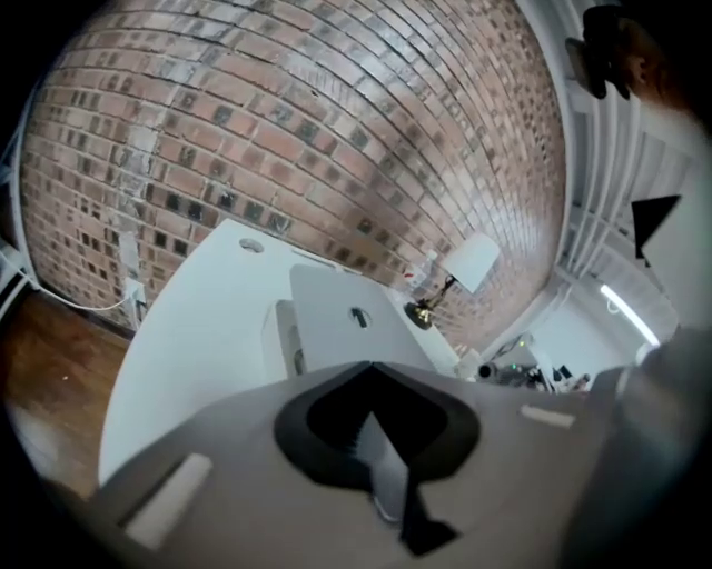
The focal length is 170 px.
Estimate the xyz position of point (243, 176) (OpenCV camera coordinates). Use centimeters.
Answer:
(-27.4, -25.0, 30.1)

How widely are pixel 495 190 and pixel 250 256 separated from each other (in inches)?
36.15

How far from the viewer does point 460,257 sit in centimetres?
47.3

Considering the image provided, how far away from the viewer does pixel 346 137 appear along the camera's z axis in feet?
1.07

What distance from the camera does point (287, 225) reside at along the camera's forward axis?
0.41 m

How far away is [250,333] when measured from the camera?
18.7 centimetres

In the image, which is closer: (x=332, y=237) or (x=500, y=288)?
(x=332, y=237)

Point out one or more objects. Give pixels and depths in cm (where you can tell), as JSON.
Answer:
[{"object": "box", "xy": [333, 322]}, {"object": "lamp", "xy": [467, 261], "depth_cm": 45.8}]

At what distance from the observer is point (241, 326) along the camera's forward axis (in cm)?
18.6

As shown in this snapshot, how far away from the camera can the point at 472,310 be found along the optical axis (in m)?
1.19

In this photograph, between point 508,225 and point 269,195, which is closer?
point 269,195

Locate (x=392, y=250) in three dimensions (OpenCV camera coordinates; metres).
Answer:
(0.110, -0.117, 0.581)

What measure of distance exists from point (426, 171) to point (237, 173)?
0.51 meters

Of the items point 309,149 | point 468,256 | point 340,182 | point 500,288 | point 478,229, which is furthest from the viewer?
point 500,288

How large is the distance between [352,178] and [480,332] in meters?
2.02

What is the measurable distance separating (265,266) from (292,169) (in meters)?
0.24

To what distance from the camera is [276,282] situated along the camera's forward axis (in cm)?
29.3

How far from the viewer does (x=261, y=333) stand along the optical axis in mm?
196
